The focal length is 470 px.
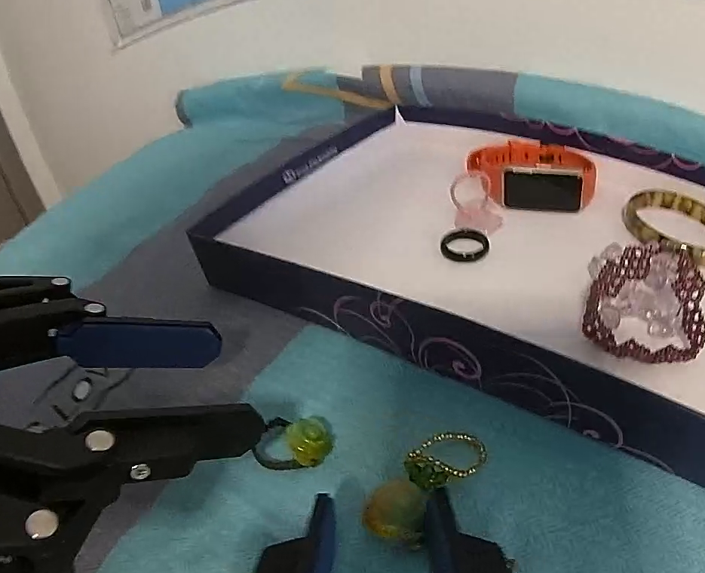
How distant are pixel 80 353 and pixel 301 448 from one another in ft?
0.279

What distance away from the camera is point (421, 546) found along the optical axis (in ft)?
0.359

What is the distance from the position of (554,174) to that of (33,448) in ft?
0.769

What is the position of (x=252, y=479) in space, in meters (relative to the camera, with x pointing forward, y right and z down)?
(0.137, -0.033, 0.061)

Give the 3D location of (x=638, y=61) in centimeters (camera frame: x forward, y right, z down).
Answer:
(25.9, 19.5, -17.6)

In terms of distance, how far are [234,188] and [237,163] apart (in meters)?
0.056

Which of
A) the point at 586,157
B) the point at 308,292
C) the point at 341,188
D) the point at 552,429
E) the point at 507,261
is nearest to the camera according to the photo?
the point at 552,429

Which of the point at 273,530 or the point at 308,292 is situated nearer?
the point at 273,530

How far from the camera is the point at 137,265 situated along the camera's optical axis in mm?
269

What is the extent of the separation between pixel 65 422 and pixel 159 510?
7.9 cm

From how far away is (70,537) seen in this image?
0.075 meters

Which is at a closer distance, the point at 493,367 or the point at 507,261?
the point at 493,367

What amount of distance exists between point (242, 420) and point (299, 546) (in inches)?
1.82

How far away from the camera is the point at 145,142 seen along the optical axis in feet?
2.392

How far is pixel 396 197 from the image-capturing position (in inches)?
10.24

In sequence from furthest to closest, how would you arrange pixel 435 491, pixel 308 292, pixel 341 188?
pixel 341 188, pixel 308 292, pixel 435 491

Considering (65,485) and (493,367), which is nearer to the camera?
(65,485)

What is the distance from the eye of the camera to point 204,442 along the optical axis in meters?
0.119

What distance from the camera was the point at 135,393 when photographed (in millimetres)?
179

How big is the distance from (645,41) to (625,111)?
2.32 inches

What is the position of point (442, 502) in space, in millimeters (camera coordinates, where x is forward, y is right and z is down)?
(103, 22, 52)

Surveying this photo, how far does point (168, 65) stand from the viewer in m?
0.577

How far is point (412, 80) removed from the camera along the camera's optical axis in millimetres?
366
